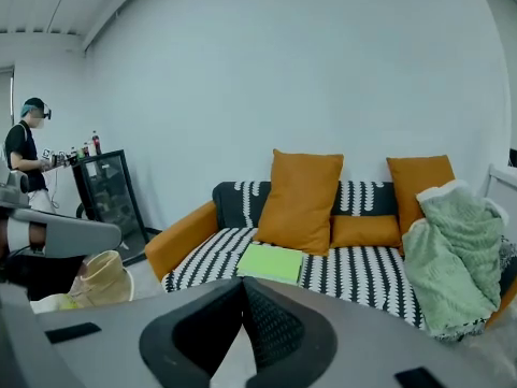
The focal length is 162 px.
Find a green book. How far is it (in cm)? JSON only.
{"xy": [270, 261], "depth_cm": 64.6}
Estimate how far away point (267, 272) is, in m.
0.598
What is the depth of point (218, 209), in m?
1.108
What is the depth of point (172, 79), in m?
1.028
